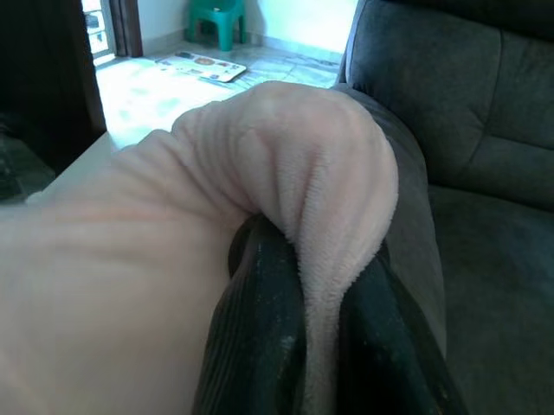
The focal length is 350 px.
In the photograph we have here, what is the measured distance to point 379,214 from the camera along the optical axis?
0.229 ft

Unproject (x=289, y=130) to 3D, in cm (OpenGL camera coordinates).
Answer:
(0.2, 1.5, -7.3)

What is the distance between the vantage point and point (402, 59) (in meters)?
0.692

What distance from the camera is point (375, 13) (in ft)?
2.334

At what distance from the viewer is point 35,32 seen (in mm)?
888

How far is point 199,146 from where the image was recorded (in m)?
0.114

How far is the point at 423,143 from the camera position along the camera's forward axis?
73.1cm

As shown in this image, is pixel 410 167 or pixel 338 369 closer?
pixel 338 369

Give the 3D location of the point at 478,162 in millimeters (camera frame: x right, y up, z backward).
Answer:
(417, 84, -725)

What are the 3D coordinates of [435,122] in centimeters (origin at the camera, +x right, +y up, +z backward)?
(32.0, 16.4, -70.8)

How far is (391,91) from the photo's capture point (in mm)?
718

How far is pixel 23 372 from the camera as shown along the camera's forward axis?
0.084 m

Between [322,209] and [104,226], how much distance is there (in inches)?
3.09

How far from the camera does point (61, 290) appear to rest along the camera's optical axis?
9.4 centimetres

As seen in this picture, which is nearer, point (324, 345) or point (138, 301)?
point (324, 345)

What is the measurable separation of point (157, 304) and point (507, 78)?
798mm

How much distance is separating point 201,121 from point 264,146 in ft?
0.156

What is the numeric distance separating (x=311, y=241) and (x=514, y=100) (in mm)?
797

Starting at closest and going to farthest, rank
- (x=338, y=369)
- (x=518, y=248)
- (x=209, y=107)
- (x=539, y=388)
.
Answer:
(x=338, y=369) < (x=209, y=107) < (x=539, y=388) < (x=518, y=248)

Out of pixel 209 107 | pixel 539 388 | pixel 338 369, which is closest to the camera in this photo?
pixel 338 369

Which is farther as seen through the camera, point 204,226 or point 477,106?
point 477,106

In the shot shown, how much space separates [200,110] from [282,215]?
0.229 ft

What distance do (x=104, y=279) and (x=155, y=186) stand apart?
3.4 cm
